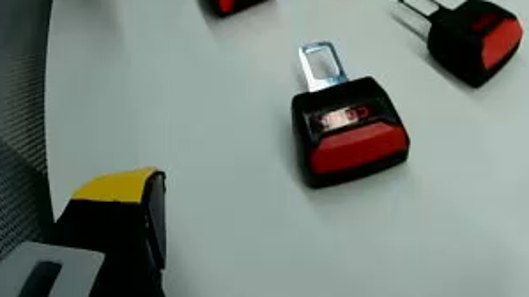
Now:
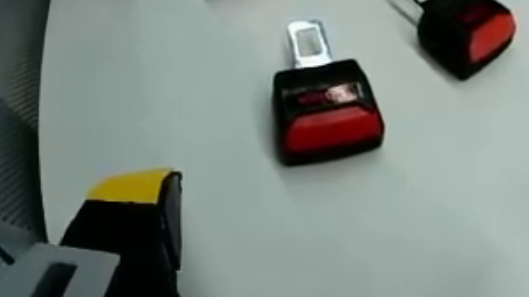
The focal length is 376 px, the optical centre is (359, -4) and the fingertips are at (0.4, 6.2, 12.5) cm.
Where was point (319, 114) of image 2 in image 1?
[344, 133]
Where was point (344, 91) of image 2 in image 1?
[366, 108]
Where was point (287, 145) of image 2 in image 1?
[313, 168]
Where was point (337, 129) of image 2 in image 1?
[363, 147]
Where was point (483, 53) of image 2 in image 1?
[495, 60]
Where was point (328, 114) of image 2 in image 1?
[353, 133]
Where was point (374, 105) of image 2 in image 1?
[397, 120]
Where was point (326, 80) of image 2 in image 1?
[346, 99]
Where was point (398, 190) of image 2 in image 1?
[424, 202]
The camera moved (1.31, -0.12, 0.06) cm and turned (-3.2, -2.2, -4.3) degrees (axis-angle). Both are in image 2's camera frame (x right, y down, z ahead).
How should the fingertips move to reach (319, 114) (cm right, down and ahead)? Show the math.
Same point in image 1: (344, 133)
Lens distortion: small
With the camera's turn undone = (344, 133) rotated by (3.2, 2.2, 4.3) degrees = (349, 109)
Parallax in x = 349 - 319 = 30 px
Pixels from centre = 349 - 359 = -10 px
Depth = (focal length * move right - pixels from centre * move ahead) / parallax = (376 * 1.31 - (-10) * 0.06) / 30 = (492.56 - (-0.6)) / 30 = 493.16 / 30 = 16.4 cm
Right of the camera ≈ -1.8 cm
Down from the camera ≈ 5.4 cm
Offset = (right, down, depth) - fingertips = (-1.8, 5.4, 16.4) - (0.4, 6.2, 12.5) = (-2.2, -0.8, 3.9) cm
If I closed now, would that point be between the fingertips? no
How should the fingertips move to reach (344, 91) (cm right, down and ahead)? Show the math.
Same point in image 1: (366, 108)
Lens distortion: small
With the camera's turn undone = (366, 108) rotated by (3.2, 2.2, 4.3) degrees = (373, 86)
Parallax in x = 373 - 344 = 29 px
Pixels from centre = 373 - 359 = 14 px
Depth = (focal length * move right - pixels from centre * move ahead) / parallax = (376 * 1.31 - 14 * 0.06) / 29 = (492.56 - 0.84) / 29 = 491.72 / 29 = 17.0 cm
Right of the camera = (x - centre x) * depth / focal length = (344 - 359) * 17.0 / 376 = -0.7 cm
Down from the camera = (y - centre y) * depth / focal length = (91 - (-4)) * 17.0 / 376 = 4.3 cm
Offset = (right, down, depth) - fingertips = (-0.7, 4.3, 17.0) - (0.4, 6.2, 12.5) = (-1.1, -1.9, 4.5) cm
If I closed now, would that point be between the fingertips? no
